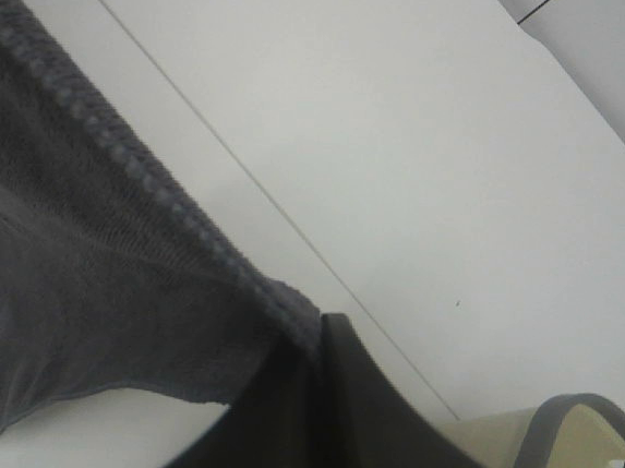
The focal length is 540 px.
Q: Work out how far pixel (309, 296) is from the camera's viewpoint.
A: 47.8 cm.
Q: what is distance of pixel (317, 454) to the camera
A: 11.0 cm.
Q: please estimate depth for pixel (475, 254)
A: 59.4 cm.
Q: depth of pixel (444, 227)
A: 58.3 cm.
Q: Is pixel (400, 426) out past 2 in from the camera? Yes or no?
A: Yes.
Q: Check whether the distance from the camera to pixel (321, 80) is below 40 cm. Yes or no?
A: No.
